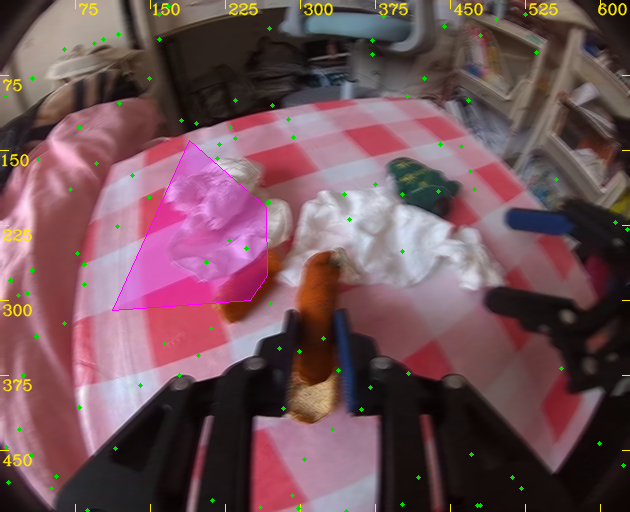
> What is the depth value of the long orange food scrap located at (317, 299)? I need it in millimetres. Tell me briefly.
Depth: 113 millimeters.
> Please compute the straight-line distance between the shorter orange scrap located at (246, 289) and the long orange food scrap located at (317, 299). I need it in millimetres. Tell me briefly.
Around 45 millimeters.
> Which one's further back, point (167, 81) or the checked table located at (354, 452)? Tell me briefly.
Point (167, 81) is further.
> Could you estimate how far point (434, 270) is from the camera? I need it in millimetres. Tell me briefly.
Roughly 155 millimeters.
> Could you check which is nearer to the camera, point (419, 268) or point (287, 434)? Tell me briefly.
Point (287, 434) is closer.
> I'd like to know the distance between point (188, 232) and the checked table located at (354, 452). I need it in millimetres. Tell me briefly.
roughly 172 millimeters
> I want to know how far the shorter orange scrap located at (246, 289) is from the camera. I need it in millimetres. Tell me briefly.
Estimated at 133 millimeters.
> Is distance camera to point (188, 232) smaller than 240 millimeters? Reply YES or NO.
YES
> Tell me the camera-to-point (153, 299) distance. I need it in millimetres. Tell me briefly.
About 140 millimeters from the camera.
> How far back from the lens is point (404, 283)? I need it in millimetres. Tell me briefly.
Estimated at 150 millimeters.
